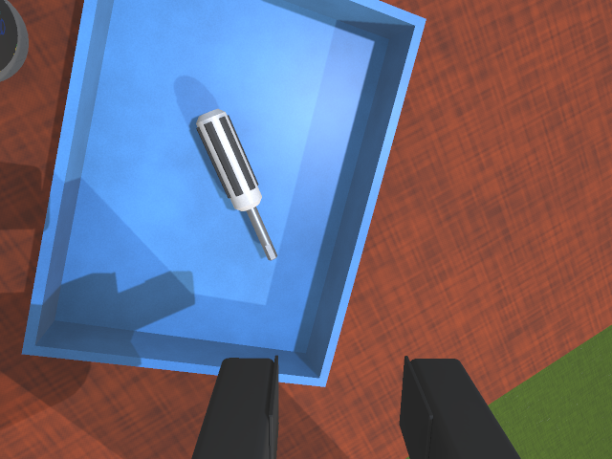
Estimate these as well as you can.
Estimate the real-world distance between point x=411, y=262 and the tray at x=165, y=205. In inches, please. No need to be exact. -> 7 inches
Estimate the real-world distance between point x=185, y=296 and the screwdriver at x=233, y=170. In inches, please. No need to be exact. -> 3 inches
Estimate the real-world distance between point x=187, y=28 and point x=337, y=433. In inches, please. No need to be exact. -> 11 inches
